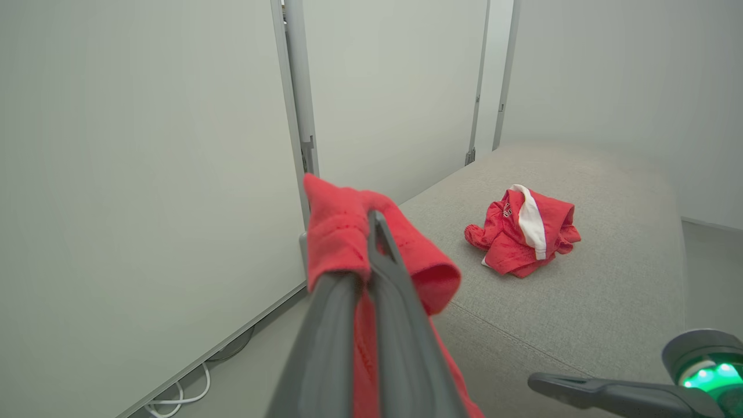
is the garment at (530, 231) over 7 centimetres wide Answer: yes
Which one is closer up, the garment at (530, 231) or the grey seat? Answer: the grey seat
The garment at (530, 231) is how far from the grey seat at (584, 320)? Answer: 13.3 centimetres
